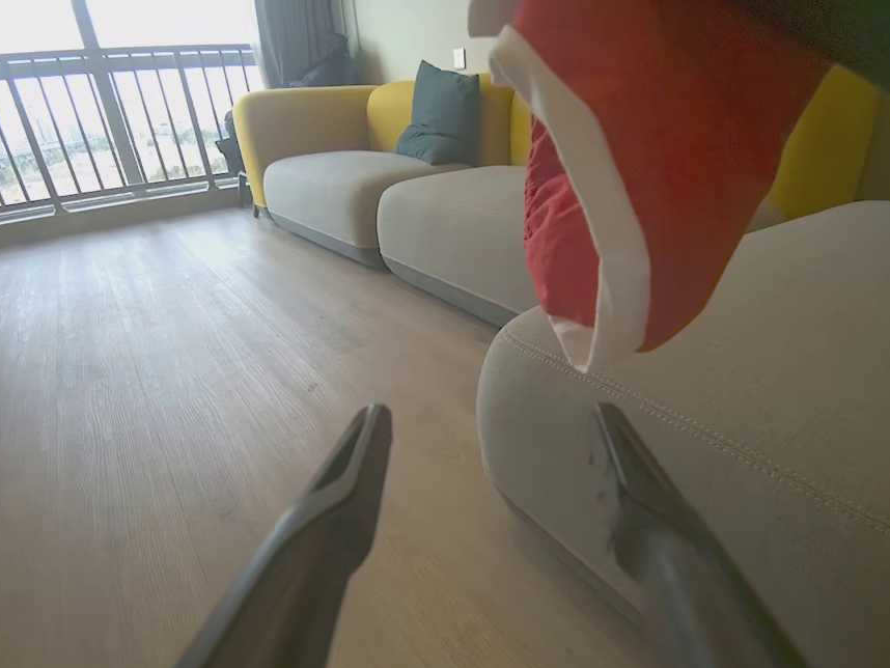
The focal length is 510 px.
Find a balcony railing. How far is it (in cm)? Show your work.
Position in the image: (38, 131)
Opposite edges: (58, 52), (70, 204)
Size in the image = √((70 - 58)² + (204 - 52)²) = 152 px
Real size ≈ 79.1 cm
Depth = focal length · real size / size in the image = 510 · 79.1 / 152 = 265.4 cm
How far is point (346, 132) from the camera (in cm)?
248.8
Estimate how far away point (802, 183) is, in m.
1.208
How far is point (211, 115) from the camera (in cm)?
306.3
